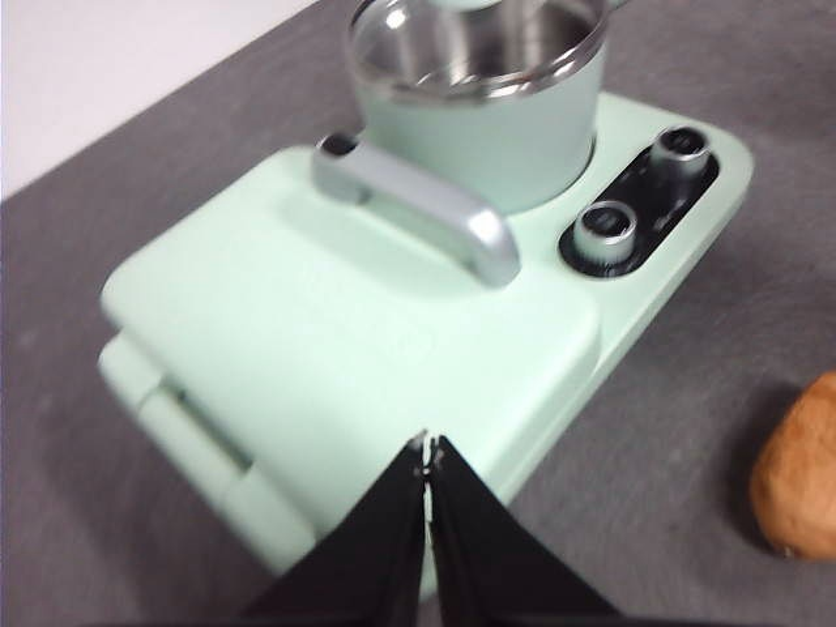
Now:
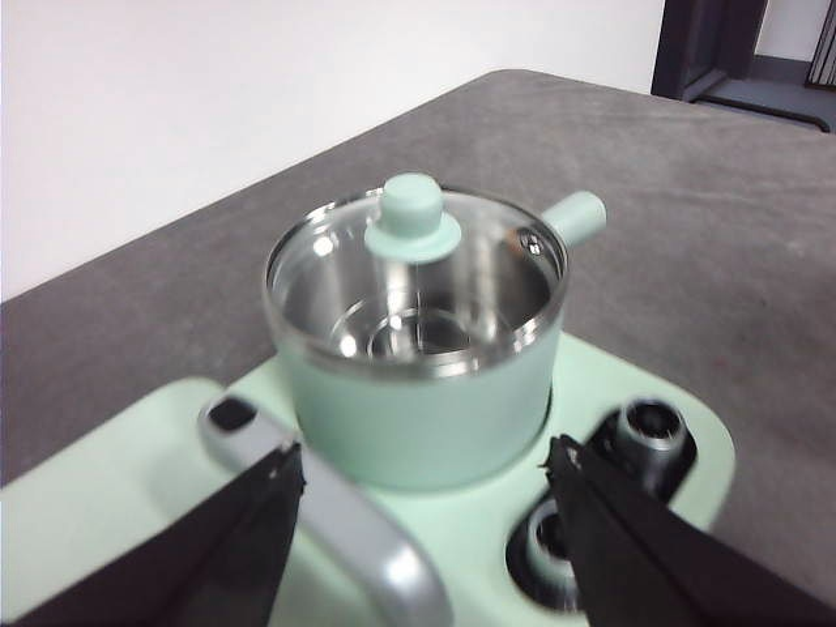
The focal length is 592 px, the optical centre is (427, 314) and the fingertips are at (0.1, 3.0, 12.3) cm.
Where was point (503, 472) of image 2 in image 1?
[554, 198]
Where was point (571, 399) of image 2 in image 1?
[612, 143]
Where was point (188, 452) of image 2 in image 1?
[304, 193]
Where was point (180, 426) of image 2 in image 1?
[294, 176]
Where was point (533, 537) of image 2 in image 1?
[579, 224]
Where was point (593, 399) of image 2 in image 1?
[631, 140]
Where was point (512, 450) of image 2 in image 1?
[561, 177]
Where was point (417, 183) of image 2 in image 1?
out of view
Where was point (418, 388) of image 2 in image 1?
[482, 108]
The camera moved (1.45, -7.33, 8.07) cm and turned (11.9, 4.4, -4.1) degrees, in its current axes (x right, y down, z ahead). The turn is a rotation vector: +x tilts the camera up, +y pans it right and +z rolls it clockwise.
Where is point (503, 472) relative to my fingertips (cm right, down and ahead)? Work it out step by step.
Match in image 1: (554, 198)
Lens distortion: small
Corrected for the turn = (554, 198) rotated by (-11.9, -4.4, 4.1) degrees = (509, 331)
Shift in y = 331 − 472 = -141 px
Pixels from centre = 331 − 314 = 17 px
Depth = (focal length × move down − pixels from centre × move ahead) / shift = (592 × (-7.33) − 17 × 8.07) / (-141) = (-4339.36 − 137.19) / (-141) = -4476.55 / (-141) = 31.7 cm
Right of the camera = (x − centre x) × depth / focal length = (503 − 427) × 31.7 / 592 = 4.1 cm
Down from the camera = (y − centre y) × depth / focal length = (472 − 314) × 31.7 / 592 = 8.5 cm
From the fingertips = (right, down, depth) − fingertips = (4.1, 8.5, 31.7) − (0.1, 3.0, 12.3) = (4.0, 5.5, 19.4) cm
Between the fingers? no
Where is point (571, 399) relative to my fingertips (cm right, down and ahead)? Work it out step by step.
Match in image 1: (612, 143)
Lens distortion: small
Corrected for the turn = (612, 143) rotated by (-11.9, -4.4, 4.1) degrees = (564, 284)
Shift in y = 284 − 399 = -115 px
Pixels from centre = 284 − 314 = -30 px
Depth = (focal length × move down − pixels from centre × move ahead) / shift = (592 × (-7.33) − (-30) × 8.07) / (-115) = (-4339.36 − (-242.1)) / (-115) = -4097.26 / (-115) = 35.6 cm
Right of the camera = (x − centre x) × depth / focal length = (571 − 427) × 35.6 / 592 = 8.7 cm
Down from the camera = (y − centre y) × depth / focal length = (399 − 314) × 35.6 / 592 = 5.1 cm
From the fingertips = (right, down, depth) − fingertips = (8.7, 5.1, 35.6) − (0.1, 3.0, 12.3) = (8.6, 2.1, 23.3) cm
Between the fingers? no
